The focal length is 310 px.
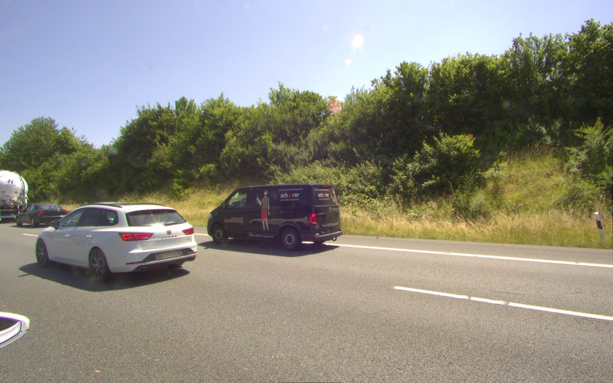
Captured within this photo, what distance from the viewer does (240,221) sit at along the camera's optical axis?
399 inches

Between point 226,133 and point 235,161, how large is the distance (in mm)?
7711

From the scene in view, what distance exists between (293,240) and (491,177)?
12273mm

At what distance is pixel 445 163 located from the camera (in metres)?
17.9

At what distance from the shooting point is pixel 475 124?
68.5 feet

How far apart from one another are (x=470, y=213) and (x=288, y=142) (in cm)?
1775

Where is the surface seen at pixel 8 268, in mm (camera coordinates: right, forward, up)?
(-6629, 6965, -1521)

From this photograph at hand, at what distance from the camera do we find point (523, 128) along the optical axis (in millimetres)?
18924

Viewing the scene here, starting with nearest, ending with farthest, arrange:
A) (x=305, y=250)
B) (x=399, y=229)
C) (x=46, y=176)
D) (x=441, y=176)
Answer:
(x=305, y=250), (x=399, y=229), (x=441, y=176), (x=46, y=176)

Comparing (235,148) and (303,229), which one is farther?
(235,148)

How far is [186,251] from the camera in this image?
618 centimetres

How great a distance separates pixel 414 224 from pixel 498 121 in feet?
41.3

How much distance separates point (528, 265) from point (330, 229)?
4.86 m

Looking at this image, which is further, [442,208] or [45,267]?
[442,208]

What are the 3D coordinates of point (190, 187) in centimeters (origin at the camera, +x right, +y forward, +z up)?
(-1141, 3069, 94)

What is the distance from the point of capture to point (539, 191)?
49.4 ft

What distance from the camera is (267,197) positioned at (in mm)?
9742

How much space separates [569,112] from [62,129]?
69823 mm

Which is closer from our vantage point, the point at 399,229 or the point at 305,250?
the point at 305,250

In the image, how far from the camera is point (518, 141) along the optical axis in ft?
62.9

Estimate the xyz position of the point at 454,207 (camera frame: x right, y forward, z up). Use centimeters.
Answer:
(725, 1546, -49)

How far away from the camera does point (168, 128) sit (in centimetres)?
3803

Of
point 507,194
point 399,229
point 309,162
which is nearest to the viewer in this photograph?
point 399,229
